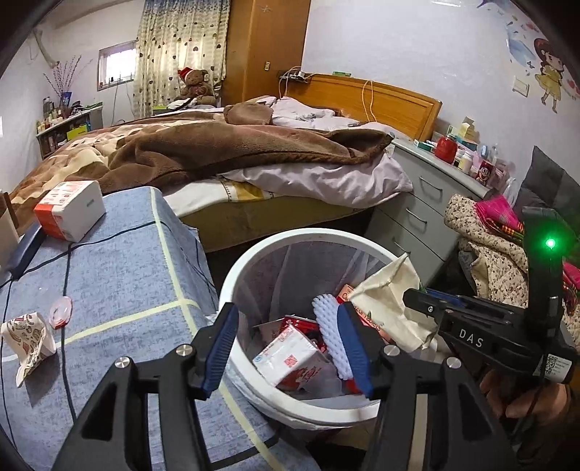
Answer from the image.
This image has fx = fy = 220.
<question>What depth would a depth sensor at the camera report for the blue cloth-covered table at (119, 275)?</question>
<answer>21.0 cm</answer>
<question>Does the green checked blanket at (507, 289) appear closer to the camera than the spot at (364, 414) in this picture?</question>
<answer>I'd need a view that shows the green checked blanket, and this one doesn't.</answer>
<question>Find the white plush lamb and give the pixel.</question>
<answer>This image doesn't seem to have a white plush lamb in it.</answer>
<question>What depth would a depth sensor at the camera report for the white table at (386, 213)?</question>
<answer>I can't find the white table in this picture.</answer>
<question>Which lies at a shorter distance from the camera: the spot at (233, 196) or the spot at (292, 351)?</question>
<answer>The spot at (292, 351)</answer>
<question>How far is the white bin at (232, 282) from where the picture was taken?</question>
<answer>22.4 cm</answer>
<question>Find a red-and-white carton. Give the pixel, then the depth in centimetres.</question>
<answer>(290, 356), 17.4 cm</answer>
